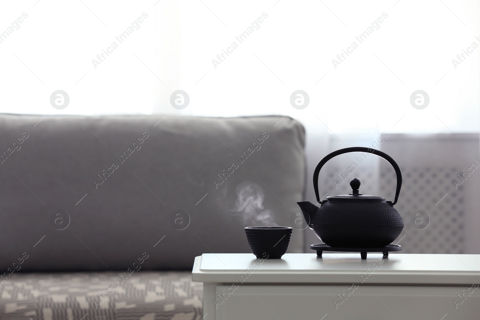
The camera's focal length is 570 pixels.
real length of the teapot lid in m? Round it.
0.09
The teapot arched handle less wide than 0.3 m? Return a boolean.
True
Would you mind estimating how wide the black teacup is in m? Round it.
0.07
